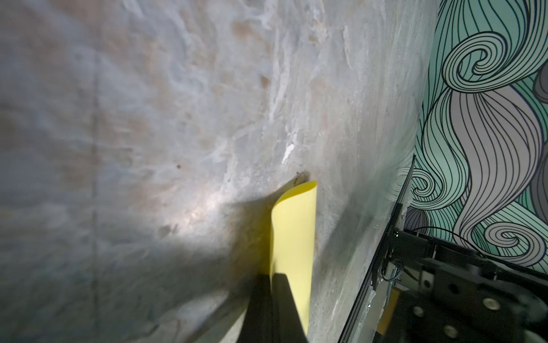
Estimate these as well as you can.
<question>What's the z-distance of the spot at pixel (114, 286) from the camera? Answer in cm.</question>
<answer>5.0 cm</answer>
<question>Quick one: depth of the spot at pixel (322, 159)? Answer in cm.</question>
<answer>12.6 cm</answer>
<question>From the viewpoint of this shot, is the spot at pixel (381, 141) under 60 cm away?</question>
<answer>Yes</answer>
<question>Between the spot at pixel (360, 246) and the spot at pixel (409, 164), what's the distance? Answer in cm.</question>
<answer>36.7 cm</answer>
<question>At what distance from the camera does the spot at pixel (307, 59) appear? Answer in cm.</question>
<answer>9.5 cm</answer>
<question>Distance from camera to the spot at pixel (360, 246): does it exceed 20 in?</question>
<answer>No</answer>
